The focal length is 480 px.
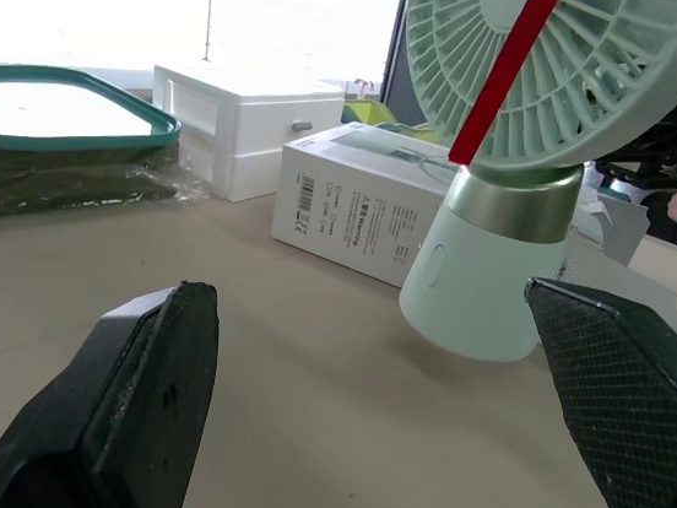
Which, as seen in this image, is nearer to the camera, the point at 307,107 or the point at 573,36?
the point at 573,36

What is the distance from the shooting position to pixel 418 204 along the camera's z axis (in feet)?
1.17

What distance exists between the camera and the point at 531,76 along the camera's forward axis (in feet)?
0.63

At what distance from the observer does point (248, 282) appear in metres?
0.35

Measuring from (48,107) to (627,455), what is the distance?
1.542 feet

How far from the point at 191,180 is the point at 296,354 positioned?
0.710 feet

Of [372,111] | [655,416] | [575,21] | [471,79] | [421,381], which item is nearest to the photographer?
[655,416]

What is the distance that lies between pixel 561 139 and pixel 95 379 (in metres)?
0.19

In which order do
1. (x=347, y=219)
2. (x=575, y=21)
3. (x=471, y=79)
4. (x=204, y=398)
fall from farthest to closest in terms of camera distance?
(x=347, y=219)
(x=471, y=79)
(x=575, y=21)
(x=204, y=398)

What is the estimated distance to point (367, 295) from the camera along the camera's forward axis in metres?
0.36

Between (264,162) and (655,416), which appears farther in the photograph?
(264,162)

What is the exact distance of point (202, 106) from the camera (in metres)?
0.45

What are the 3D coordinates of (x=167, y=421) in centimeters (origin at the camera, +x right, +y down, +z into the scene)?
(-2.4, 2.4, 6.7)

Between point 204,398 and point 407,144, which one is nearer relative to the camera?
point 204,398

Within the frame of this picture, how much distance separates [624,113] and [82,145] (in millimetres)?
338

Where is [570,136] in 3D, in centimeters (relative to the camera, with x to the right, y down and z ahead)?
(8.9, -4.5, 18.4)

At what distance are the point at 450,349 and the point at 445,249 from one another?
0.05 m

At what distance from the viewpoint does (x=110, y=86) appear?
475 millimetres

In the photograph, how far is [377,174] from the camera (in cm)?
36.3

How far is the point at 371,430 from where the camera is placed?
0.24m

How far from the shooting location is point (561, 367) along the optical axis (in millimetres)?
88

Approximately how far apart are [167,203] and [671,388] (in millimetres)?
420

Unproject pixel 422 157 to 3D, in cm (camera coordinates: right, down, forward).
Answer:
(7.3, -8.4, 42.4)
